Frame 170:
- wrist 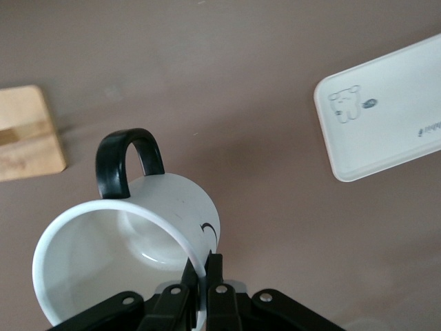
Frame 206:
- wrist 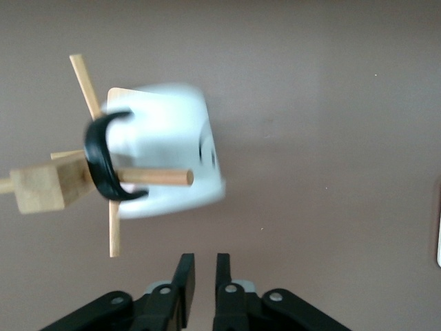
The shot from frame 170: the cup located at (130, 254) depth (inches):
8.3
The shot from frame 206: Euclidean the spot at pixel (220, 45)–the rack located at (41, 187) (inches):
15.3
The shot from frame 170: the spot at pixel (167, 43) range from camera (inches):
18.2
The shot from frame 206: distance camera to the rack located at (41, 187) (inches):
6.0
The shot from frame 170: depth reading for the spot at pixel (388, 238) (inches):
24.1
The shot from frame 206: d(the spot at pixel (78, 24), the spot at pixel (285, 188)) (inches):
18.0
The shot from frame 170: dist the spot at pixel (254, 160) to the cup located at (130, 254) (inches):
14.2
